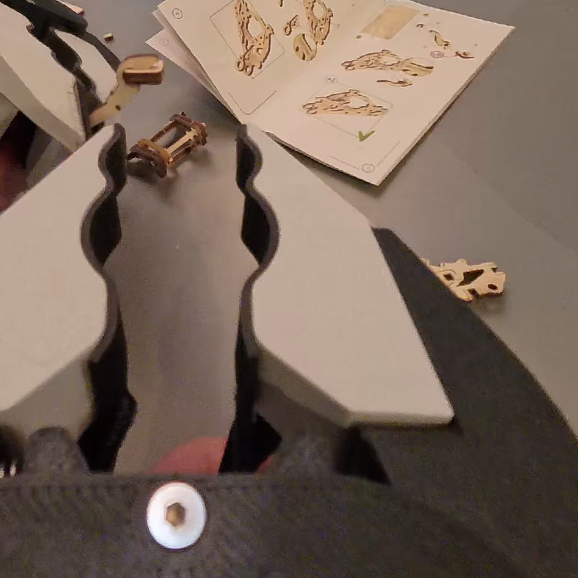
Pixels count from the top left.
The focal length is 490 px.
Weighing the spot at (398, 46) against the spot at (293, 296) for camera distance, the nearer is the spot at (293, 296).
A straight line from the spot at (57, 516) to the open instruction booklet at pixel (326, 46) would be 33.1cm long.
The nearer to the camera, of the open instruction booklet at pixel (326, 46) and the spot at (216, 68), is the spot at (216, 68).
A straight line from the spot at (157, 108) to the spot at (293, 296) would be 27.3cm long.
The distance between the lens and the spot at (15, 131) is 19.6cm.
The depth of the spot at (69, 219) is 8.7cm.
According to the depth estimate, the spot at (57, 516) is 5.2cm from the camera.
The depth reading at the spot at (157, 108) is 30.9cm.
